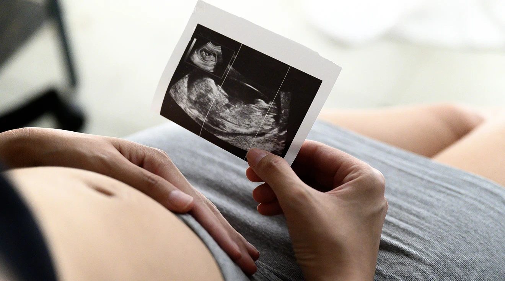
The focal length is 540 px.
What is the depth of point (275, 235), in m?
0.40
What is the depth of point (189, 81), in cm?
39.8
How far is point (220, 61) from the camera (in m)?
0.39
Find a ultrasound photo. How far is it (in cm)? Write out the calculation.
Pixel: (238, 95)
Edge pixels: (174, 74), (303, 116)
Size in pixels = √((303 - 174)² + (116 - 74)²) = 136 px
Real size ≈ 9.7 cm
Depth = focal length · real size / size in pixels = 540 · 9.7 / 136 = 38.5 cm
